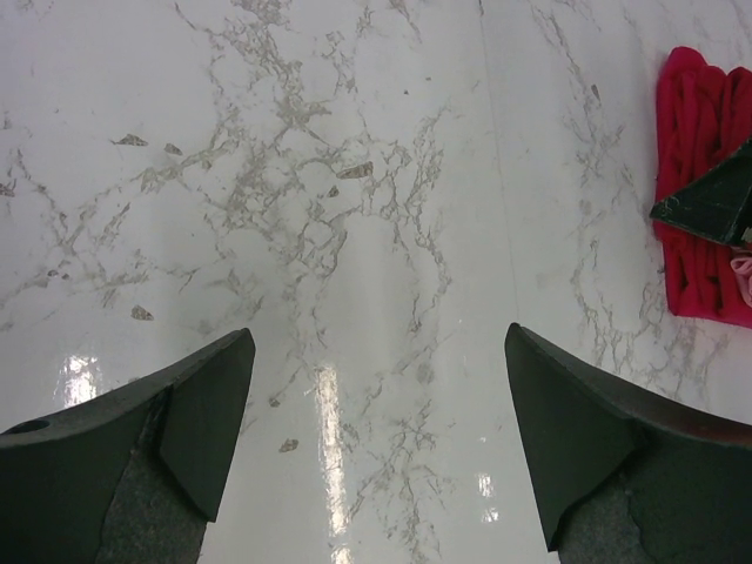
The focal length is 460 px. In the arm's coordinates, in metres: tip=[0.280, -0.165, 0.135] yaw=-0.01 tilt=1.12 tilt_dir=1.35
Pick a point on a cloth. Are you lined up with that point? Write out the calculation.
Cloth: at (703, 105)
Where the gripper would land if it went straight down: (293, 356)
Error right in the image ≈ 0.330 m
Error up in the image ≈ 0.211 m
Image right, in the arm's axes = (cos(yaw), sin(yaw)) = (cos(-0.01), sin(-0.01)) = (1.000, -0.010)
Image up, in the arm's axes = (-sin(yaw), cos(yaw)) = (0.010, 1.000)
Move = error right × image right + error up × image up = 0.330 × (1.000, -0.010) + 0.211 × (0.010, 1.000) = (0.332, 0.208) m
Target = tip + move = (0.280, -0.165) + (0.332, 0.208) = (0.612, 0.043) m
Distance to move = √(0.332² + 0.208²) = 0.392 m
Lined up (within 0.02 m)? 0.392 ≥ 0.02, so no
